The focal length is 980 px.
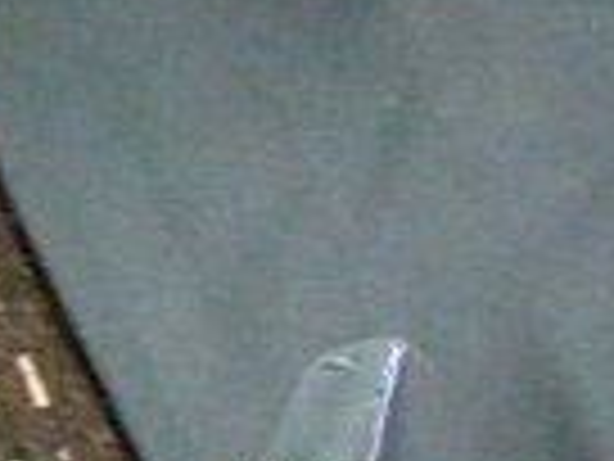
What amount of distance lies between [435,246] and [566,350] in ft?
0.109

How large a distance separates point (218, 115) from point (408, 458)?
84mm

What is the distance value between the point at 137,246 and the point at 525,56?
3.51 inches

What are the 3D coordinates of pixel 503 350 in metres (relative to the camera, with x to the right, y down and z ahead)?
(0.032, 0.019, 0.154)

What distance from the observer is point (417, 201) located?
176 mm

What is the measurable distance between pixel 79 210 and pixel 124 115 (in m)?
0.022

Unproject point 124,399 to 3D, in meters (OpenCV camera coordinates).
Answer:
(-0.036, 0.035, 0.204)

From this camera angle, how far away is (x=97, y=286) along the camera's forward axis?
212 millimetres

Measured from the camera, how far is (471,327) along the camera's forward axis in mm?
160

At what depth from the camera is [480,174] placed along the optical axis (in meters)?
0.167

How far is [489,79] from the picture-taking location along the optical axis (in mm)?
171

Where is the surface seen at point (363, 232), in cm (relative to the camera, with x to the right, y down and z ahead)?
(1.1, 0.1, 18.3)

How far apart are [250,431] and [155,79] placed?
0.079m

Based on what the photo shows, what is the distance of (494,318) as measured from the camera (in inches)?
6.20

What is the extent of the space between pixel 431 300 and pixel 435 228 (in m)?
0.013

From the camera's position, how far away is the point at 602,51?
16.1 cm

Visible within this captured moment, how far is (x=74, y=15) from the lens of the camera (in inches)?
9.14

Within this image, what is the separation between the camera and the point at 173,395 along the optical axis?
198 millimetres
